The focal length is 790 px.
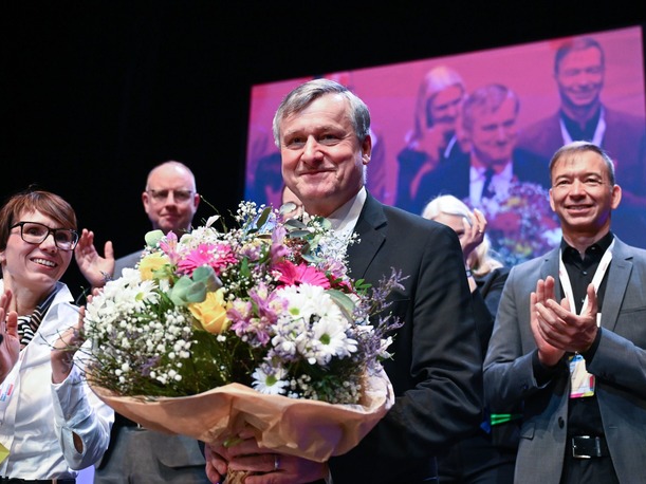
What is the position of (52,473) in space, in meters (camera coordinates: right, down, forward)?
(-0.89, 0.76, 2.58)

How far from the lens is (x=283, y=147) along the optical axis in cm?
221

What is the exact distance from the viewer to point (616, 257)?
3098mm

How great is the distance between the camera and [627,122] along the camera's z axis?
4.85 meters

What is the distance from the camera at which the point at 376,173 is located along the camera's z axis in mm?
5680

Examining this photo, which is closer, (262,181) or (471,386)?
(471,386)

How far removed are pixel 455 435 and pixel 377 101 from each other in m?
4.25

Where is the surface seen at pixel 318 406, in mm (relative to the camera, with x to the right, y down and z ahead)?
(-8, 311, 1493)

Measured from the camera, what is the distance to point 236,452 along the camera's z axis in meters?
1.68

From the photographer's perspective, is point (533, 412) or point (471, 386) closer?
point (471, 386)

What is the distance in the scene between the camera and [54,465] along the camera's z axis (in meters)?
2.59

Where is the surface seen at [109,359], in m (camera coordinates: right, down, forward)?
(-0.45, 0.25, 1.66)

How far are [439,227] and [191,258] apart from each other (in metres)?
0.75

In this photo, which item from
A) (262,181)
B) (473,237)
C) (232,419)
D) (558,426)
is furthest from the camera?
(262,181)

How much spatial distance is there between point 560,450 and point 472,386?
1099 millimetres

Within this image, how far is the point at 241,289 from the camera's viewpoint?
1671 mm

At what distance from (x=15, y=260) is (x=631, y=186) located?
3.55m

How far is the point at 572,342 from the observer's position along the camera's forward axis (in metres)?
2.75

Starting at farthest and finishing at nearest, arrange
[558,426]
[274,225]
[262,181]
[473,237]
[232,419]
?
1. [262,181]
2. [473,237]
3. [558,426]
4. [274,225]
5. [232,419]

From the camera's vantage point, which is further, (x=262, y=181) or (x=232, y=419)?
(x=262, y=181)

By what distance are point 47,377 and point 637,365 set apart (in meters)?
2.03

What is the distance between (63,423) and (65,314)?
0.54 metres

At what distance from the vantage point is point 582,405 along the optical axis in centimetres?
287
